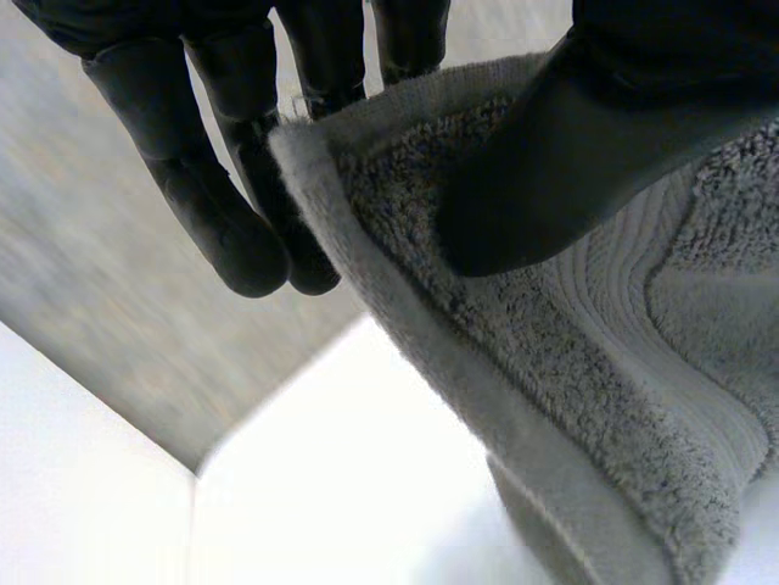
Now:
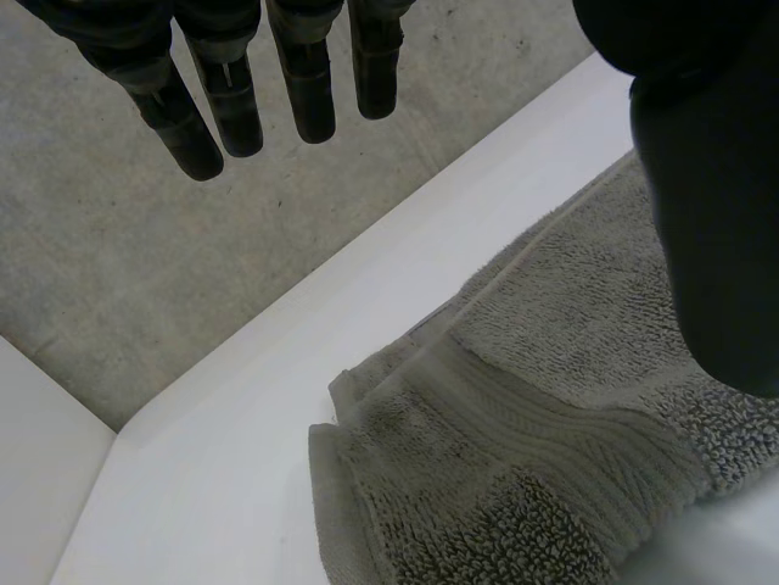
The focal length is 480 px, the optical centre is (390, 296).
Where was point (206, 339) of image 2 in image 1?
[272, 384]
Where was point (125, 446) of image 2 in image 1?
[214, 491]
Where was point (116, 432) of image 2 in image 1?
[193, 471]
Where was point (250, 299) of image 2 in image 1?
[310, 346]
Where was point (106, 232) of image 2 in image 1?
[182, 295]
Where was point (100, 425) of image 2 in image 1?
[183, 469]
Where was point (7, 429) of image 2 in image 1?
[121, 487]
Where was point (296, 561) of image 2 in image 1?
out of view
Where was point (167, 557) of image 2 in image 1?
out of view
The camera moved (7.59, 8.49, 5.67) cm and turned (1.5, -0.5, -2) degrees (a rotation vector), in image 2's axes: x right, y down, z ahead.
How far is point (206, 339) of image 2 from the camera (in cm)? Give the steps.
Match in image 1: (272, 384)
Lens distortion: small
Corrected for the turn = (272, 384) rotated by (-1.5, 0.5, 2) degrees = (273, 393)
Shift in x = 273 - 206 = 67 px
Pixels from centre = 273 - 390 = -117 px
Depth = (focal length * move right - pixels from centre * move ahead) / shift = (480 * 7.59 - (-117) * 5.67) / 67 = (3643.2 - (-663.39)) / 67 = 4306.59 / 67 = 64.3 cm
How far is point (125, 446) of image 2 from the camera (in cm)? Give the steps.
Match in image 1: (214, 491)
Lens distortion: small
Corrected for the turn = (214, 491) rotated by (-1.5, 0.5, 2) degrees = (210, 499)
Shift in x = 210 - 125 = 85 px
Pixels from centre = 210 - 390 = -180 px
Depth = (focal length * move right - pixels from centre * move ahead) / shift = (480 * 7.59 - (-180) * 5.67) / 85 = (3643.2 - (-1020.6)) / 85 = 4663.8 / 85 = 54.9 cm
